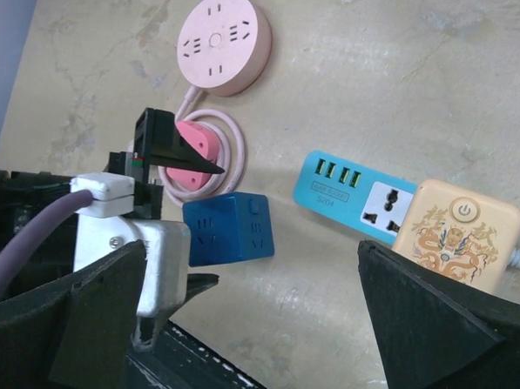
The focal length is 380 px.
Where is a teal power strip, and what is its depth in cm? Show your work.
Location: (348, 192)
Edge pixels: (340, 223), (363, 166)
Size in the image = sqrt((363 - 340)^2 + (223 - 166)^2) = 61 px
Real size: about 4.9 cm
Depth = focal length * real size / size in the image = 380 * 4.9 / 61 = 30.5 cm
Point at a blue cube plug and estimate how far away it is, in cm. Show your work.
Location: (226, 218)
Edge pixels: (223, 194), (232, 262)
Size in the image = sqrt((232 - 223)^2 + (262 - 194)^2) = 69 px
Real size: about 5.7 cm
Depth = focal length * real size / size in the image = 380 * 5.7 / 69 = 31.4 cm
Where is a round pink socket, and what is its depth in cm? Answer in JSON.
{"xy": [226, 31], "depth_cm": 37.7}
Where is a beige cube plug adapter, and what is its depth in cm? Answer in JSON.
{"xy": [461, 227], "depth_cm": 20.7}
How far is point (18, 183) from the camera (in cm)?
21.9
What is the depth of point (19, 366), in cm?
6.9
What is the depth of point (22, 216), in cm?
21.0
